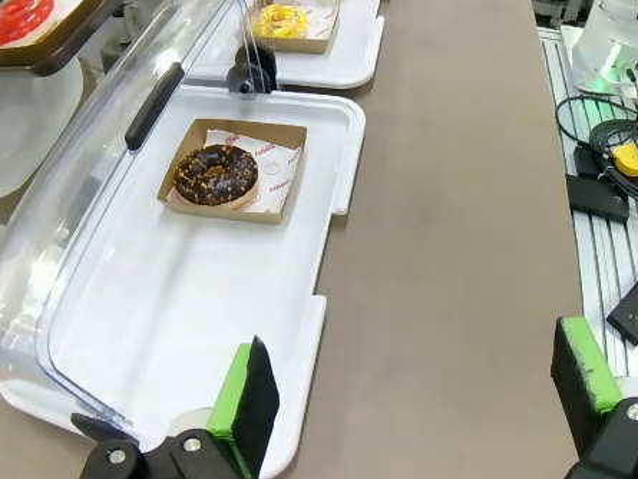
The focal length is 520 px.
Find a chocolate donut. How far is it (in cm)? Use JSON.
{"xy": [218, 175], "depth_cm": 55.0}
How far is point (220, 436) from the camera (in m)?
0.099
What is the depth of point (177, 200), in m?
0.528
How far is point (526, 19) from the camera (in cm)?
84.1
